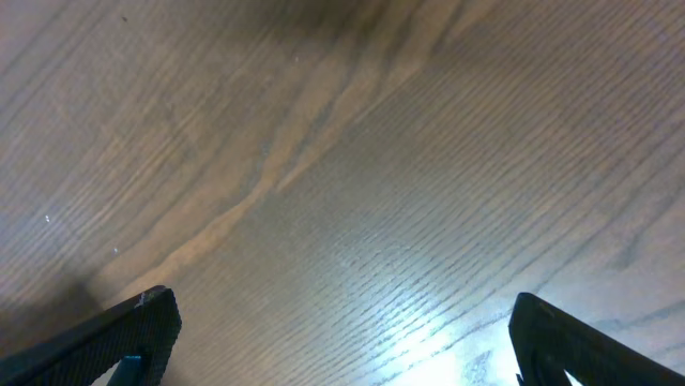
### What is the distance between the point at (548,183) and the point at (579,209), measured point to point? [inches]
1.0

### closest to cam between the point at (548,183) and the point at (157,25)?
point at (548,183)

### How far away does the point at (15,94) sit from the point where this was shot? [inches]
11.4

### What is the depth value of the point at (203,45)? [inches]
9.9

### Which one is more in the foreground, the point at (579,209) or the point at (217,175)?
point at (579,209)

